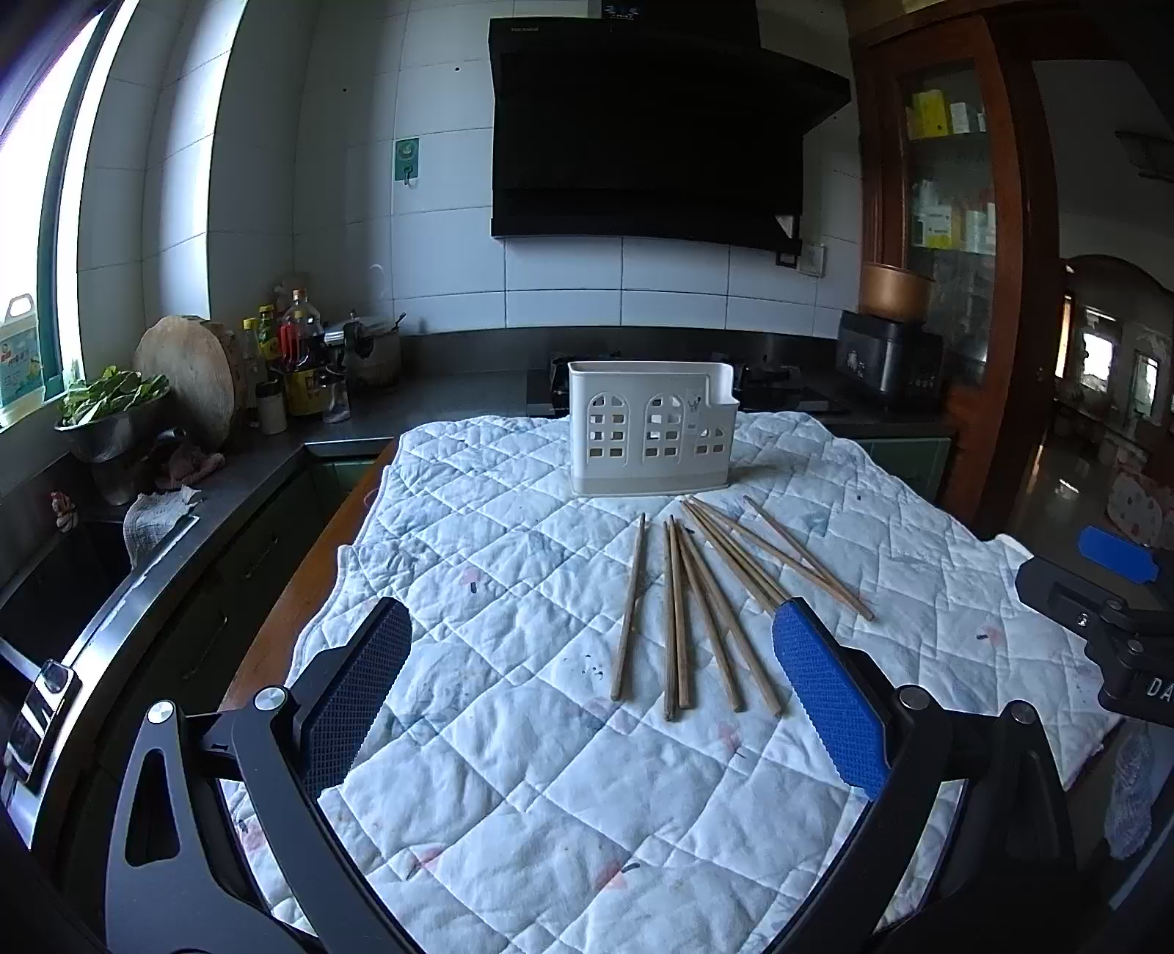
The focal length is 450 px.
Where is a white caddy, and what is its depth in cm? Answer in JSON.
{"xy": [651, 437], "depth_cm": 49.3}
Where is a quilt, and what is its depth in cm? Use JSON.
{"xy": [513, 770], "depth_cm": 21.3}
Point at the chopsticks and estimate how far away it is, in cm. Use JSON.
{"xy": [698, 608], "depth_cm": 34.0}
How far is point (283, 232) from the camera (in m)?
0.924
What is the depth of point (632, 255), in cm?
117.2
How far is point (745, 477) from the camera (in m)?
0.565
